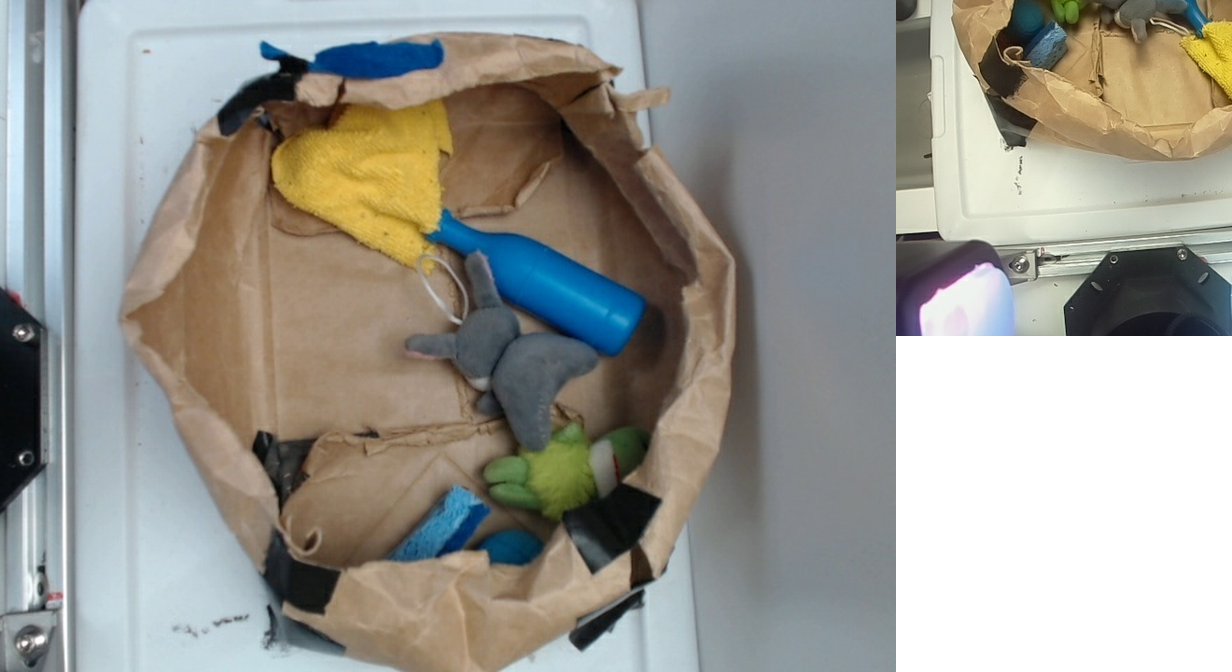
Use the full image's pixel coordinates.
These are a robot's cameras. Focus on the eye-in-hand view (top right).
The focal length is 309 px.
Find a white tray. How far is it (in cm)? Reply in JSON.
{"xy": [1153, 194], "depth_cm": 27.9}
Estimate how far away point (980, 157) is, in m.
0.289
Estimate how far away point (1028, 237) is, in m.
0.280
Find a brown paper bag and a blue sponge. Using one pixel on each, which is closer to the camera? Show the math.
Brown paper bag: at (1133, 132), depth ≈ 16.3 cm
Blue sponge: at (1045, 43), depth ≈ 26.5 cm
Comparison: 16.3 < 26.5
Answer: brown paper bag
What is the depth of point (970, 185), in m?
0.287
